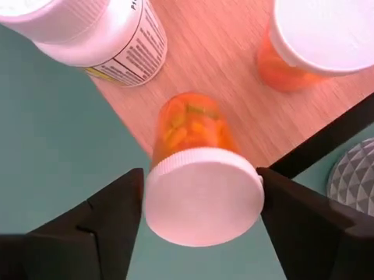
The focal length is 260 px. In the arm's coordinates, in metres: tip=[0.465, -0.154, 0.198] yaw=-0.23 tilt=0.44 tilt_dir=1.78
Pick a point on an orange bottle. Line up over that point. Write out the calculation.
Orange bottle: pixel (195, 136)
Where the gripper would land: (206, 182)
Error right in the image: about -0.004 m
Error up in the image: about 0.020 m
Image right, in the arm's axes = (cos(yaw), sin(yaw)) = (cos(-0.23), sin(-0.23)) = (0.974, -0.228)
Image up, in the arm's axes = (-sin(yaw), cos(yaw)) = (0.228, 0.974)
Move = error right * image right + error up * image up = -0.004 * (0.974, -0.228) + 0.020 * (0.228, 0.974) = (0.001, 0.020) m
Target = tip + move = (0.465, -0.154) + (0.001, 0.020) = (0.466, -0.134) m
Distance to move = sqrt(0.001^2 + 0.020^2) = 0.02002 m
Lined up to begin with (within 0.02 m)? 0.02002 >= 0.02, so no
